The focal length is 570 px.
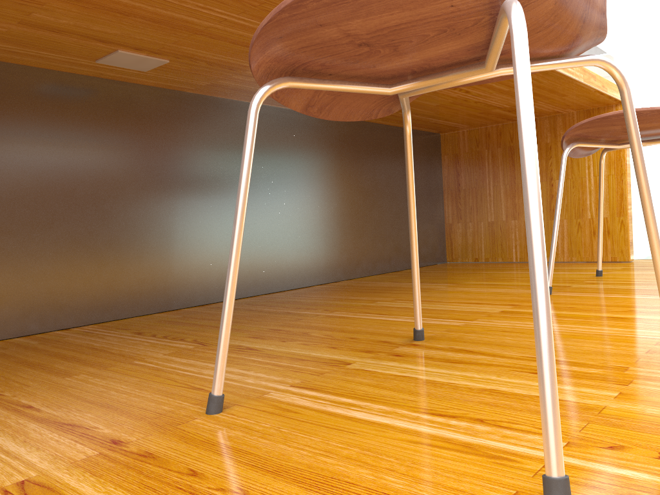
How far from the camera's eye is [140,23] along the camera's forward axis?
3.24ft

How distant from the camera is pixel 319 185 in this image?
6.12ft

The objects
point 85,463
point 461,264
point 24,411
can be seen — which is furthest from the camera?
point 461,264

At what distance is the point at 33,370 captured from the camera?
854 mm

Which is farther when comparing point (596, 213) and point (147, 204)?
point (596, 213)

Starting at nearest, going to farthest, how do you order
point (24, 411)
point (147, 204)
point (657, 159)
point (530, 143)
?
point (530, 143), point (24, 411), point (147, 204), point (657, 159)

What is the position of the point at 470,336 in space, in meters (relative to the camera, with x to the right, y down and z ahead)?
(0.23, 0.14, 0.92)

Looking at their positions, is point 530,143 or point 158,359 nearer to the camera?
point 530,143

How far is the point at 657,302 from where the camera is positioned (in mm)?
1138

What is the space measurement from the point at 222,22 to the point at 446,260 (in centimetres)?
170

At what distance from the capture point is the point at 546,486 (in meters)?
0.37

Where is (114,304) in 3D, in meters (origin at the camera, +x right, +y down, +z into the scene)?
(-0.50, 0.13, 1.32)

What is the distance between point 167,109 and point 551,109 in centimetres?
135

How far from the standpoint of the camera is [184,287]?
4.81ft

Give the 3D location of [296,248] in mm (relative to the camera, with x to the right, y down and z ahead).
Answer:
(-103, 3, 1780)

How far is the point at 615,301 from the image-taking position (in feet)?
3.86

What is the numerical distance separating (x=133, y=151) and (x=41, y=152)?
0.70 ft

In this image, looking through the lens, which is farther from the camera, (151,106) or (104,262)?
(151,106)

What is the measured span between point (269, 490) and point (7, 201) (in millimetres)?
989

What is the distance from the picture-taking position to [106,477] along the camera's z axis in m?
0.46

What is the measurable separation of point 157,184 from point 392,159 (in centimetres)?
103

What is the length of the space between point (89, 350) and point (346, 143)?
48.2 inches

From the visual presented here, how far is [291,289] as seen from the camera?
1770 mm
